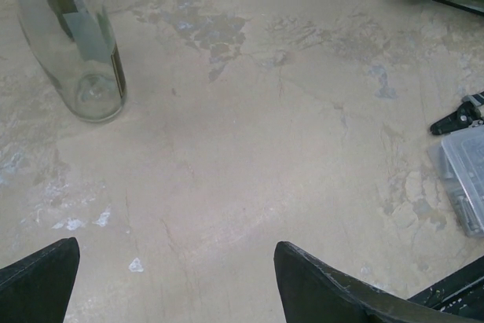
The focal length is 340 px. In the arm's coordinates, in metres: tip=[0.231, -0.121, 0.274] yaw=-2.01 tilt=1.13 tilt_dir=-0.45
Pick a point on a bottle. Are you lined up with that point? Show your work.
Bottle: at (67, 27)
Going straight down, the gripper lands at: (177, 273)
Offset right in the image ~ -0.098 m
Offset up in the image ~ 0.196 m
Image right, in the arm's axes = (cos(yaw), sin(yaw)) = (cos(-2.01), sin(-2.01)) = (-0.425, -0.905)
Image up, in the arm's axes = (-sin(yaw), cos(yaw)) = (0.905, -0.425)
Move = offset right * image right + offset up * image up = -0.098 * (-0.425, -0.905) + 0.196 * (0.905, -0.425) = (0.219, 0.005) m
Target = tip + move = (0.231, -0.121) + (0.219, 0.005) = (0.450, -0.116) m
Distance to move = sqrt(0.219**2 + 0.005**2) = 0.219 m
Lined up (within 0.02 m)? 0.219 >= 0.02, so no
